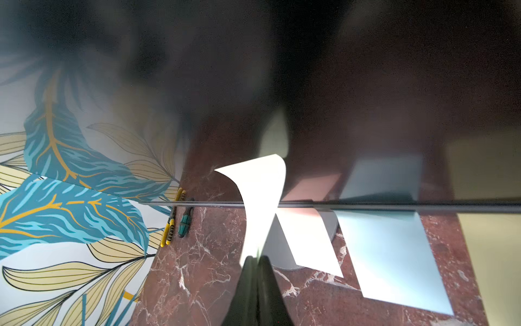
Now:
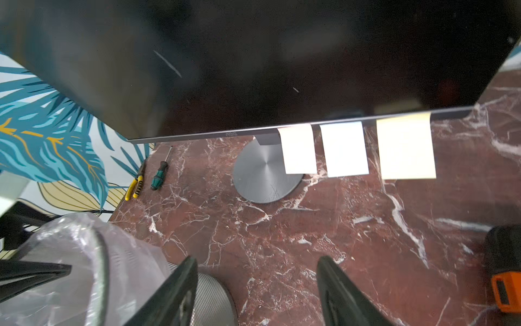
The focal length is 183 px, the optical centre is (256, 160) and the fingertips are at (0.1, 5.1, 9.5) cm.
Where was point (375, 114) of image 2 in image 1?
[454, 201]
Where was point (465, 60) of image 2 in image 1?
out of view
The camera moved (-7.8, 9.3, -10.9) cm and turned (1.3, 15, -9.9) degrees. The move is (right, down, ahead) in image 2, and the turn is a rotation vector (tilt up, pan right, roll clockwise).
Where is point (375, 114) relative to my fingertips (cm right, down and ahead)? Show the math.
Match in image 1: (454, 201)
Lens distortion: small
With the camera's turn undone = (454, 201) rotated by (-1.3, -15, 9.9) degrees = (365, 221)
Shift in y = 221 − 114 = 107 px
Pixels from centre = 221 − 160 = 61 px
Depth = (focal length × move down − pixels from centre × move ahead) / shift = (183 × 9.3 − 61 × (-10.9)) / 107 = (1701.9 − (-664.9)) / 107 = 2366.8 / 107 = 22.1 cm
Right of the camera ≈ 14.5 cm
Down from the camera ≈ -5.1 cm
From the fingertips = (right, down, depth) − fingertips = (14.5, -5.1, 22.1) − (0.1, 5.1, 9.5) = (14.4, -10.2, 12.6) cm
Between the fingers? no
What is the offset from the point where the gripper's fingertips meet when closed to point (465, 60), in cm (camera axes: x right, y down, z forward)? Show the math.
Match in image 1: out of view, so can't triangulate
Depth by eye ≈ 16.0 cm
Right of the camera ≈ 18.4 cm
Down from the camera ≈ -8.2 cm
From the fingertips = (right, down, depth) − fingertips = (18.4, -8.2, 16.0) − (0.1, 5.1, 9.5) = (18.3, -13.3, 6.5) cm
Between the fingers? no
